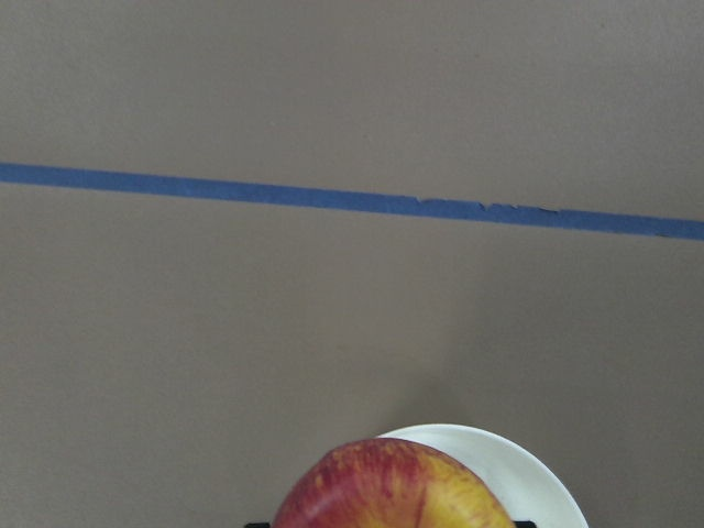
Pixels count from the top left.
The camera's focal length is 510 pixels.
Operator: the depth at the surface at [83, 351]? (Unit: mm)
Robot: Roughly 246 mm.
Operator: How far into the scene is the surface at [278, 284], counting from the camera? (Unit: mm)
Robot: Roughly 249 mm.
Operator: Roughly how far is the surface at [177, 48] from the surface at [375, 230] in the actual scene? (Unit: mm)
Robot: Roughly 138 mm.
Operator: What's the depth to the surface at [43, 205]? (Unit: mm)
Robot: Roughly 253 mm.
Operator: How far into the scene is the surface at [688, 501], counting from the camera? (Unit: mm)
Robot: Roughly 236 mm.
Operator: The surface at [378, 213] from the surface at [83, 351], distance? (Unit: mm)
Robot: Roughly 157 mm.
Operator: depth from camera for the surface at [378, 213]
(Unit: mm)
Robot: Roughly 252 mm.
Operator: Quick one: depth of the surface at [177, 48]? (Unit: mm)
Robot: Roughly 261 mm.
